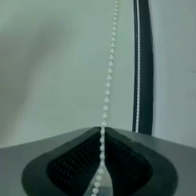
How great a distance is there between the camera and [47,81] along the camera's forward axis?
0.779 feet

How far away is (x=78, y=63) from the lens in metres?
0.228

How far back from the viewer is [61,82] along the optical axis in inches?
9.17

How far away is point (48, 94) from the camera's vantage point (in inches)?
9.29

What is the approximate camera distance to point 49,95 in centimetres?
23.6

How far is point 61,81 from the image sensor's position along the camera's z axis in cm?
23.3

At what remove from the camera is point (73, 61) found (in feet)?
0.754

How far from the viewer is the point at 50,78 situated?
0.775ft
